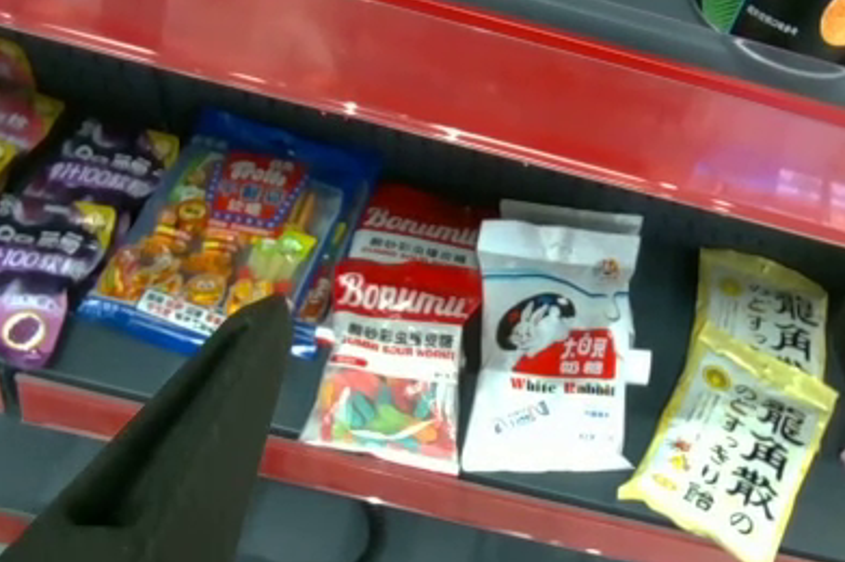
<question>Could you tell me whether the white packet at pixel (558, 269) would fit into a gap 6 cm wide?</question>
<answer>no</answer>
<question>What's your best estimate of how long the white packet at pixel (558, 269) is (centimeters)? No need to be exact.</question>
<answer>roughly 22 cm</answer>
<question>What depth does the camera see the white packet at pixel (558, 269) at (centimeters)? No need to be exact.</question>
<answer>roughly 63 cm</answer>
<question>30 cm wide hole, the yellow packet at pixel (746, 418) pass or not</question>
<answer>yes</answer>
